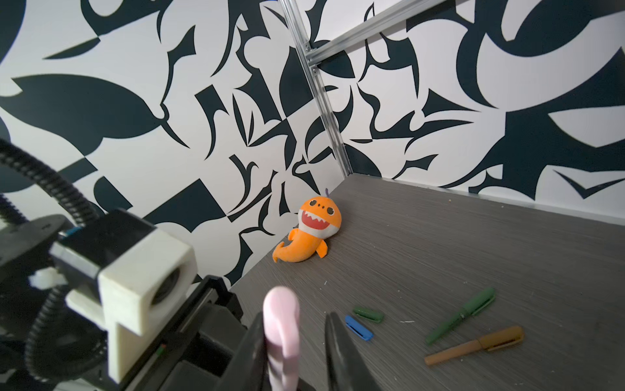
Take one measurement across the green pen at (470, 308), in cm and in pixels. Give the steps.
True size ~ 13.7 cm
Edge pixels: (426, 343), (494, 290)
Apparent size = sqrt((494 - 426)**2 + (343 - 290)**2) = 86 px
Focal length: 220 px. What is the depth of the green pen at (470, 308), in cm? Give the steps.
Depth = focal length * true size / apparent size = 220 * 13.7 / 86 = 35.0 cm
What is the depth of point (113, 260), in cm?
9.0
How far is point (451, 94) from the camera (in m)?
0.475
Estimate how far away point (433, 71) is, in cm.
47.5
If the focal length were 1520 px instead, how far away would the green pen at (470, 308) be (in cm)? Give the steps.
Depth = focal length * true size / apparent size = 1520 * 13.7 / 86 = 242.1 cm
